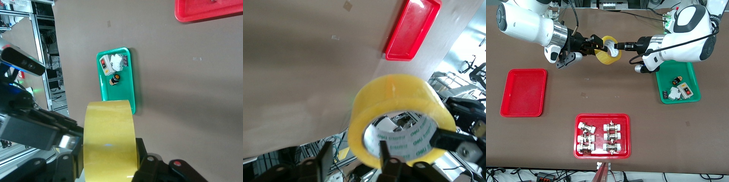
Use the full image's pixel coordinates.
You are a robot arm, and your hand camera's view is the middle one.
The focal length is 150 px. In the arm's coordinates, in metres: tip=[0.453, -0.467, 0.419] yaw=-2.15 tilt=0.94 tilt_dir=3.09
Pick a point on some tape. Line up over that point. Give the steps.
Tape: pixel (394, 95)
Spot straight below the gripper: (270, 19)
Offset right in the picture ≈ 0.078 m
Offset up in the picture ≈ 0.014 m, after correcting for the viewing angle (in raw pixels, the point is below the landing spot)
Picture right, in the arm's axes = (cos(yaw), sin(yaw)) = (cos(-2.15), sin(-2.15)) = (-0.547, -0.837)
Picture up, in the arm's axes = (-sin(yaw), cos(yaw)) = (0.837, -0.547)
Move = offset right · picture right + offset up · picture up = 0.078 · (-0.547, -0.837) + 0.014 · (0.837, -0.547) = (-0.031, -0.073) m
Goal = tip + move = (0.453, -0.467) + (-0.031, -0.073) = (0.422, -0.540) m
Distance to move = √((-0.031)² + (-0.073)²) = 0.079 m
Lined up to begin with (within 0.02 m)? 0.079 ≥ 0.02, so no
